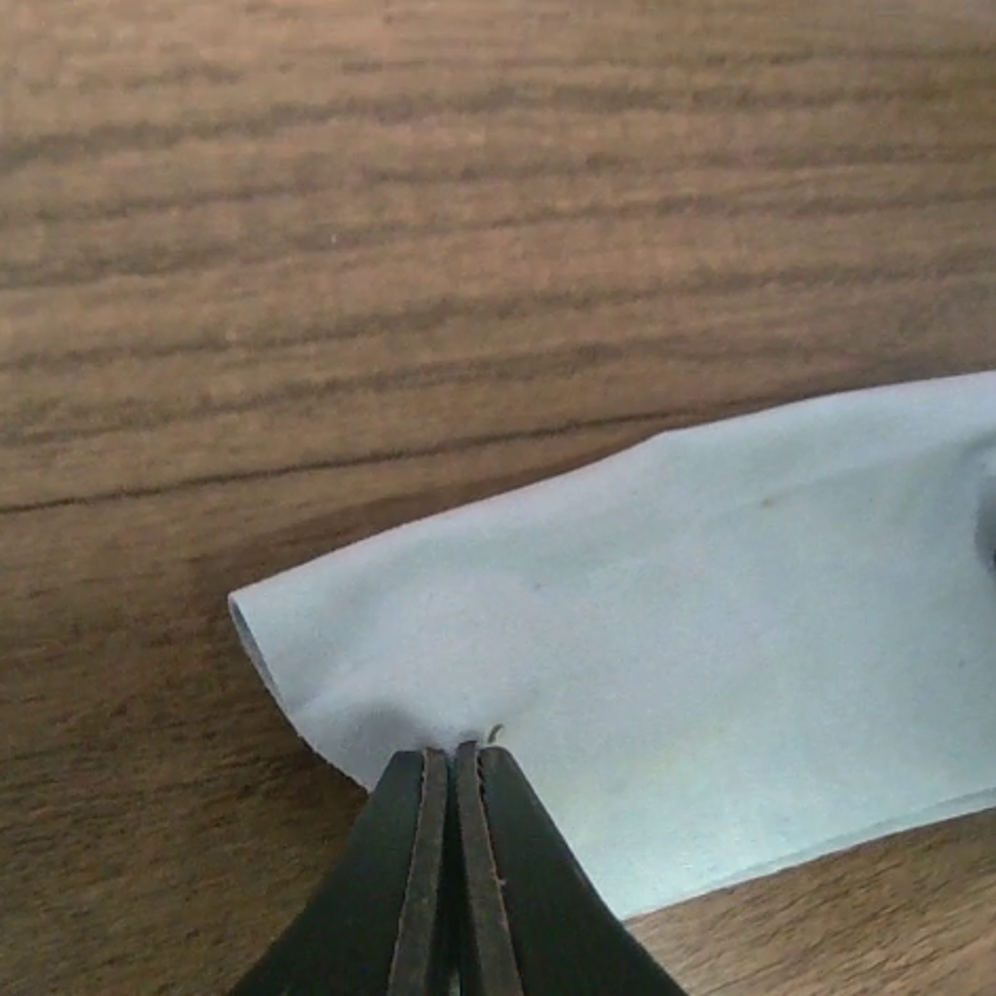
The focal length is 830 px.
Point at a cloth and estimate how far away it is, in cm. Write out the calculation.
Position in the image: (745, 646)
Endpoints: (628, 450), (753, 875)
Apparent size = √((753 − 628)² + (875 − 450)²) = 443 px
Physical size ≈ 6.6 cm
Depth = focal length × physical size ÷ apparent size = 830 × 6.6 ÷ 443 = 12.4 cm
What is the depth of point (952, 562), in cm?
12.9
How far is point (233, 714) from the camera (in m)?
0.109
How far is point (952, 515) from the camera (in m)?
0.130
